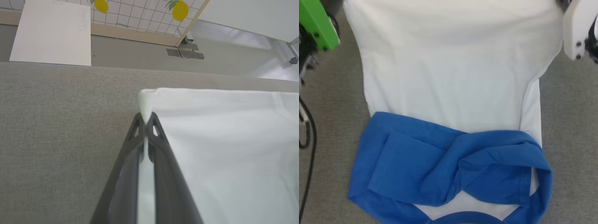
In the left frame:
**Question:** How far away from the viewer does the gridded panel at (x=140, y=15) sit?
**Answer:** I'd estimate 61.7 cm.

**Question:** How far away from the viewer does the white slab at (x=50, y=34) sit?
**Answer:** I'd estimate 43.8 cm.

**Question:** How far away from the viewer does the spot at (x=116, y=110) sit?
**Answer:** I'd estimate 19.8 cm.

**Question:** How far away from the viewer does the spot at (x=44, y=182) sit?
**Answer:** I'd estimate 14.2 cm.

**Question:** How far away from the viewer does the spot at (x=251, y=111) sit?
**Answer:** I'd estimate 27.7 cm.

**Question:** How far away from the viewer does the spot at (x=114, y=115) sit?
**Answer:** I'd estimate 19.4 cm.

